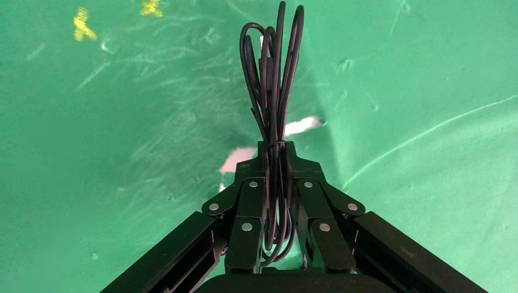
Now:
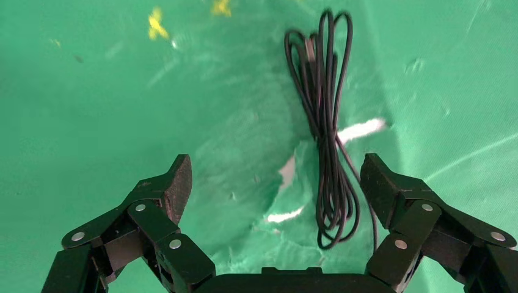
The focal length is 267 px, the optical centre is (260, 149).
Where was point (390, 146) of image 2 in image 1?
[324, 141]
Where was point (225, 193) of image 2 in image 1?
[165, 194]
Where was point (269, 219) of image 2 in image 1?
hidden
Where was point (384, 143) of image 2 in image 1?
[319, 139]
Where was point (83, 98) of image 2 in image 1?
[4, 103]
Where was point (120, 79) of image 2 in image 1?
[45, 82]
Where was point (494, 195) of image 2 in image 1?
[419, 182]
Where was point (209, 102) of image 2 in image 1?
[144, 105]
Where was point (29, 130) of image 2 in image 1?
out of view
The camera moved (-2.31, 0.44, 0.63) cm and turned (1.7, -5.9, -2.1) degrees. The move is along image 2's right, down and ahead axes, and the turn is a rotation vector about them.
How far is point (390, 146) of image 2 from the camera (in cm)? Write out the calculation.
Same point in image 1: (324, 141)
Lens distortion: small
With the camera's turn undone = (324, 141) rotated by (-1.7, 5.9, 2.1) degrees = (354, 152)
Shift in x = 354 - 390 = -36 px
Pixels from centre = 354 - 260 = 94 px
Depth = (focal length * move right - pixels from centre * move ahead) / shift = (267 * (-2.31) - 94 * 0.63) / (-36) = (-616.77 - 59.22) / (-36) = -675.99 / (-36) = 18.8 cm
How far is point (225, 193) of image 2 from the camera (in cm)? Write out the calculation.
Same point in image 1: (165, 194)
Lens distortion: small
With the camera's turn undone = (165, 194) rotated by (-1.7, 5.9, 2.1) degrees = (193, 198)
Shift in x = 193 - 225 = -32 px
Pixels from centre = 193 - 260 = -67 px
Depth = (focal length * move right - pixels from centre * move ahead) / shift = (267 * (-2.31) - (-67) * 0.63) / (-32) = (-616.77 - (-42.21)) / (-32) = -574.56 / (-32) = 18.0 cm
